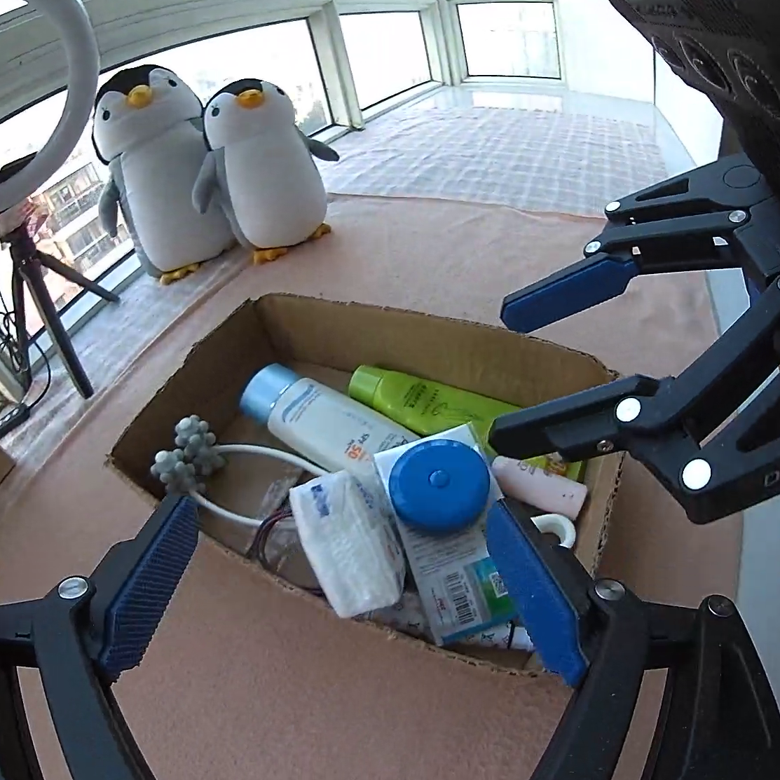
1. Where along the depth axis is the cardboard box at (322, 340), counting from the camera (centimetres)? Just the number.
31.5
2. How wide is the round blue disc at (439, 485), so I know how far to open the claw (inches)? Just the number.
1.9
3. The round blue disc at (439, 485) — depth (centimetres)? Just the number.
19.6
